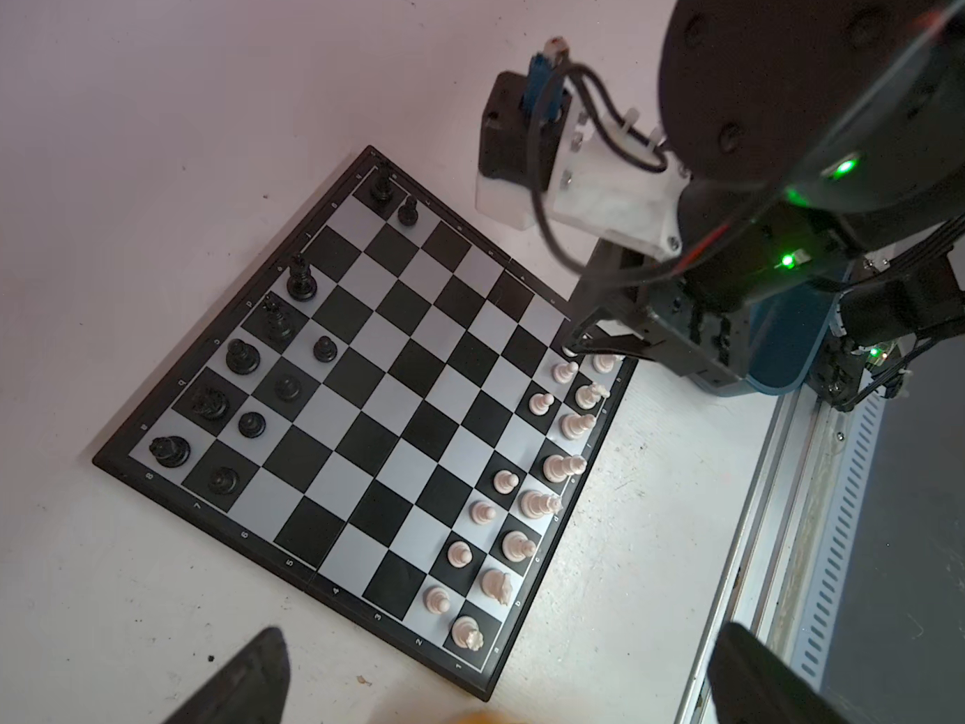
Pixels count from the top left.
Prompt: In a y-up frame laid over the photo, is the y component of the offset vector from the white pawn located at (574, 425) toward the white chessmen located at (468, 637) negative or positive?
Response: Negative.

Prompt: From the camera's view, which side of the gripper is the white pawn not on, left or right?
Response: Left.

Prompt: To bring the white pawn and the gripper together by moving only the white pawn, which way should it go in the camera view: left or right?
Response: Left.

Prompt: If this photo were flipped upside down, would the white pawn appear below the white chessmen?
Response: Yes.

